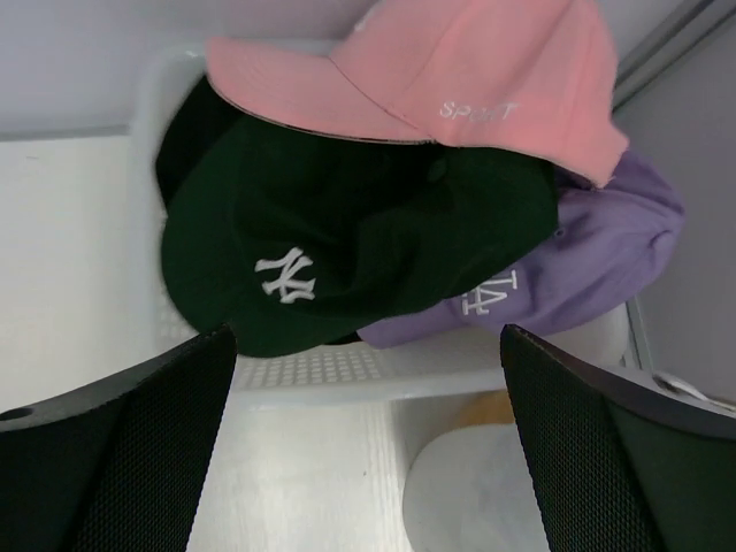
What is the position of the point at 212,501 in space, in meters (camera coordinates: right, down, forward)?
(-0.133, 0.184, 0.369)

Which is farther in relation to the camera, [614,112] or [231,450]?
[614,112]

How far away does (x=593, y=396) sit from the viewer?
0.089 meters

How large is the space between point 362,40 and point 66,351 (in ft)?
1.121

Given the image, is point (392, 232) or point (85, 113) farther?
point (85, 113)

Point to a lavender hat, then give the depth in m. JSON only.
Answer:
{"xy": [575, 276], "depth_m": 0.293}

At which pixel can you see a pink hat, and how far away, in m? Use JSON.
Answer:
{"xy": [460, 81], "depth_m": 0.249}

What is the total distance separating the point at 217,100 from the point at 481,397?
32.4 cm

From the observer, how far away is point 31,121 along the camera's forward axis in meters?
0.386

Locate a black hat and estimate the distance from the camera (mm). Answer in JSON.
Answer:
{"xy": [345, 252], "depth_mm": 253}

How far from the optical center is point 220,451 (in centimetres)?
37.7

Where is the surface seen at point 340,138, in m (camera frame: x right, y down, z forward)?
(-0.020, -0.085, 0.272)

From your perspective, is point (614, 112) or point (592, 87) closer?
point (592, 87)

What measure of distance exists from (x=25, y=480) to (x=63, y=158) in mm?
440

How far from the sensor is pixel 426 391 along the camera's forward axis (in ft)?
1.011

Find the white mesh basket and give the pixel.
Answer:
[436, 365]

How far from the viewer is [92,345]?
37.9 cm

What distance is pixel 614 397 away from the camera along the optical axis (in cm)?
8.7

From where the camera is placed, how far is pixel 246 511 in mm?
371

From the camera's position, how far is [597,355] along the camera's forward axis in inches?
13.03
